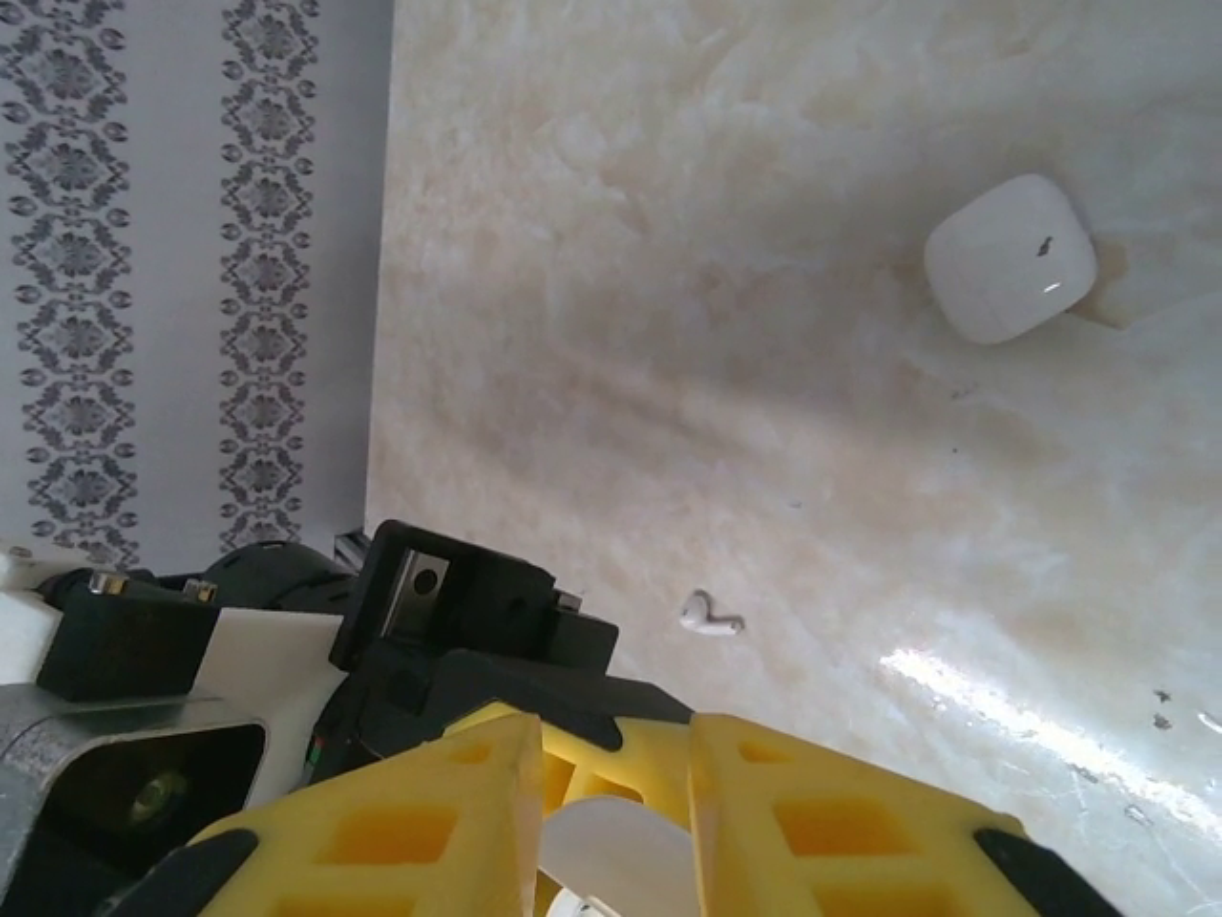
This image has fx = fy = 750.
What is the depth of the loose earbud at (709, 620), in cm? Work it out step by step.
Real span: about 2.8 cm
Edge pixels: (684, 602), (730, 635)
Apparent span = sqrt((730 - 684)^2 + (635 - 602)^2) = 57 px
Distance = focal length * real span / apparent span = 750 * 2.8 / 57 = 36.8 cm
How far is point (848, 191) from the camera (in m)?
0.290
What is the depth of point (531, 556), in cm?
47.6
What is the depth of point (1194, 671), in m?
0.217
